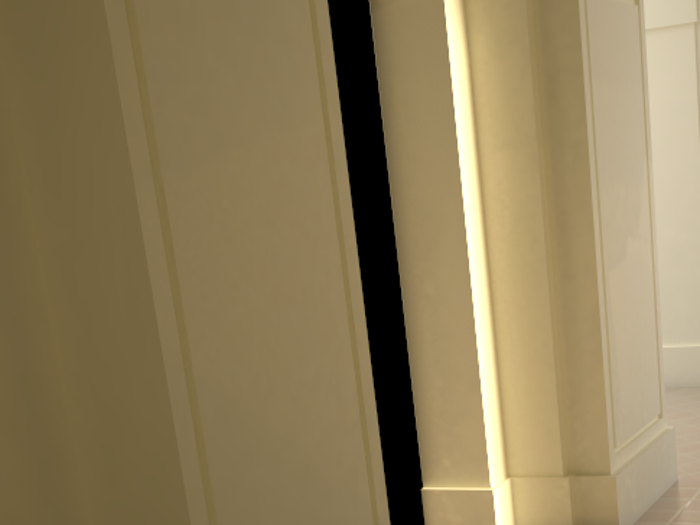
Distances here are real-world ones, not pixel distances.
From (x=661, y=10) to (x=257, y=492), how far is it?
9.56m

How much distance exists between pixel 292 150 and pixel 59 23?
1093 mm

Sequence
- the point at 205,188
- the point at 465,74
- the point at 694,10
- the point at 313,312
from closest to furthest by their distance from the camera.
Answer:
the point at 205,188, the point at 313,312, the point at 465,74, the point at 694,10

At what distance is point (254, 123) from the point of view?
15.9 feet

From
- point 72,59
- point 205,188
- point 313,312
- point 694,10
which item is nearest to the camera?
point 72,59

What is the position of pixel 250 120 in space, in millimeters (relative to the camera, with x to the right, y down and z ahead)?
(-356, -497, 4824)

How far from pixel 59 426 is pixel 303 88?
1.65 meters

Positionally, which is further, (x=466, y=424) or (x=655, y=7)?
(x=655, y=7)

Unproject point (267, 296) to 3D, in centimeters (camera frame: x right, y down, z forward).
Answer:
(-31, 13, 482)

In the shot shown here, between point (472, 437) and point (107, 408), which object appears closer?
point (107, 408)

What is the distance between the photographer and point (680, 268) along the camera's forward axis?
43.1 ft

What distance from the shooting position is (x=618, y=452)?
846 cm

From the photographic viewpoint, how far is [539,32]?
8.21 meters

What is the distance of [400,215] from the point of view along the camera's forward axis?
8.36 metres

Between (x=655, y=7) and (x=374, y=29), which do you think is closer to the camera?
(x=374, y=29)

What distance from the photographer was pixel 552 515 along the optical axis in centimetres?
836

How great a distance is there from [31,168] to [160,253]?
523 millimetres

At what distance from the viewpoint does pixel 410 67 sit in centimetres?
821

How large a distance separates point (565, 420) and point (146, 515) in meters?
4.55

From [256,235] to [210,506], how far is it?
1023 mm

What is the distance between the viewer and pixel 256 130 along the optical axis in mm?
4853

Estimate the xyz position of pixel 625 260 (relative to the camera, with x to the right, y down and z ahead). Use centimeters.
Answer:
(188, -2, 871)

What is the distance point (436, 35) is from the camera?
8107 millimetres
